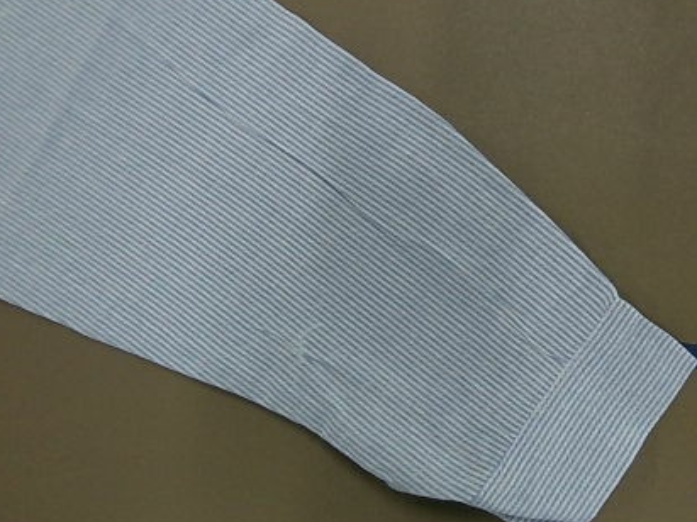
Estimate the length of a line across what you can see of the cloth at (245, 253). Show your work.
Actual size ≈ 15.7 cm
Edge pixels: (189, 374), (341, 49)
Apparent size = sqrt((341 - 189)^2 + (374 - 49)^2) = 359 px
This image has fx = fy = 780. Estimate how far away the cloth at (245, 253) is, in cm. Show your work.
Distance = focal length * actual size / apparent size = 780 * 15.7 / 359 = 34.1 cm
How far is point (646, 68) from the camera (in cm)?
33.4
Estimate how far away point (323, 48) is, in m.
0.343
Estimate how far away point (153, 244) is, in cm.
34.6
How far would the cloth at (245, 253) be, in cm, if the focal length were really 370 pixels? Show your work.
Distance = focal length * actual size / apparent size = 370 * 15.7 / 359 = 16.2 cm
